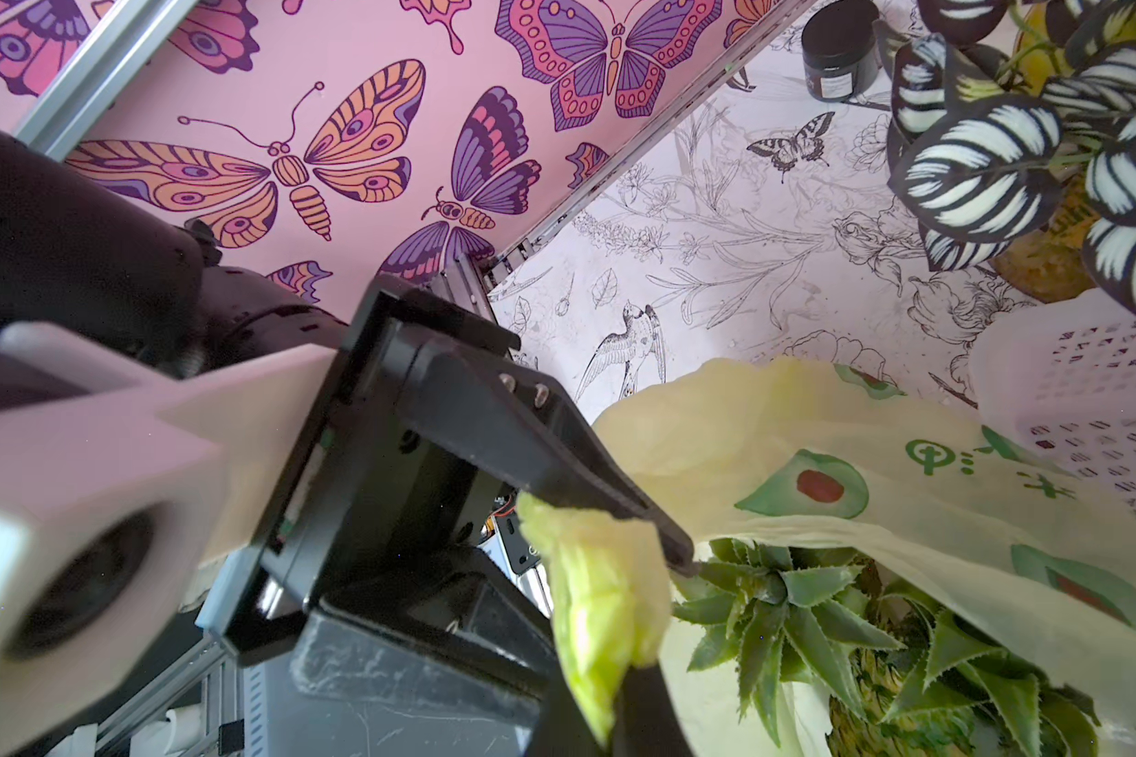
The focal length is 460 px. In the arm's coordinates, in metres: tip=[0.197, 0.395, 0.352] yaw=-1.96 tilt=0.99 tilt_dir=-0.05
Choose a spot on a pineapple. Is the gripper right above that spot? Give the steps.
Pineapple: pixel (797, 612)
Going straight down, the gripper lands at: (751, 589)
Offset right in the image: about 0.018 m
Offset up in the image: about -0.008 m
Image right, in the arm's axes = (cos(yaw), sin(yaw)) = (cos(-1.96), sin(-1.96)) = (-0.379, -0.925)
Image up, in the arm's axes = (-sin(yaw), cos(yaw)) = (0.925, -0.379)
Move = offset right * image right + offset up * image up = 0.018 * (-0.379, -0.925) + (-0.008) * (0.925, -0.379) = (-0.014, -0.014) m
Target = tip + move = (0.197, 0.395) + (-0.014, -0.014) = (0.183, 0.381) m
Distance to move = sqrt((-0.014)^2 + (-0.014)^2) = 0.01980 m
Lined up (within 0.02 m)? 0.01980 < 0.02, so yes
